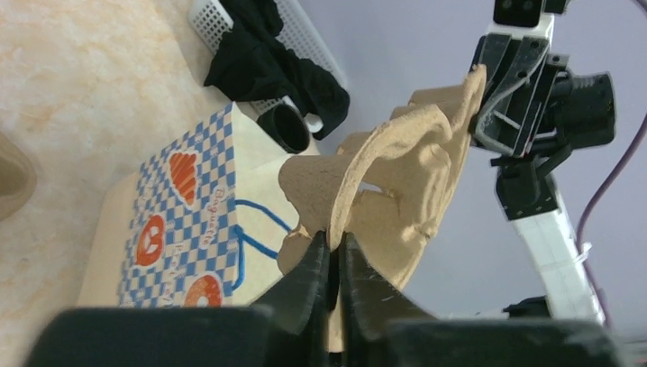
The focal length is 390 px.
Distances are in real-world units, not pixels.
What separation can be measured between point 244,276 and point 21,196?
0.26 meters

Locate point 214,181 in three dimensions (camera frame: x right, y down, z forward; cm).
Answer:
(-9.8, -0.2, 35.4)

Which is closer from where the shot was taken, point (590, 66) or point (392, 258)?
point (392, 258)

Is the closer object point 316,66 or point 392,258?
point 392,258

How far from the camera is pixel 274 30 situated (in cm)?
85.6

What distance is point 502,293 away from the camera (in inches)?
34.42

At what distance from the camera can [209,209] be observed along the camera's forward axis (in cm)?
34.8

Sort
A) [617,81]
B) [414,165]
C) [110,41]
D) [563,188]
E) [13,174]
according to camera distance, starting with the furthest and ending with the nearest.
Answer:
[563,188] → [617,81] → [110,41] → [13,174] → [414,165]

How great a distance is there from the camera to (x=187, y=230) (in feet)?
1.17

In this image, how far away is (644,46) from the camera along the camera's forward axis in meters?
0.63

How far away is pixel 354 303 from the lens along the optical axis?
0.08 metres

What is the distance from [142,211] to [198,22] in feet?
1.49

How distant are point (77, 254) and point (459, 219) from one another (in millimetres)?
734

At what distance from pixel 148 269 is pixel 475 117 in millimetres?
319

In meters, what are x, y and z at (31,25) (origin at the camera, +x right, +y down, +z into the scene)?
(-0.385, -0.208, 0.521)

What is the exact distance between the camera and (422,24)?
2.681ft

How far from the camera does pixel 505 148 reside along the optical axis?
1.071 ft

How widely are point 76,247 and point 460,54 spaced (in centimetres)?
74.7

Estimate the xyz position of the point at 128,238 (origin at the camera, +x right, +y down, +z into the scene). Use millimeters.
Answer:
(-208, 59, 419)

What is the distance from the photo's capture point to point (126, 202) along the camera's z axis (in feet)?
1.52

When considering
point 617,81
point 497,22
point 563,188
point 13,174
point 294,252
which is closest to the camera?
point 294,252

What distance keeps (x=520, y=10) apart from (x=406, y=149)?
25.9cm
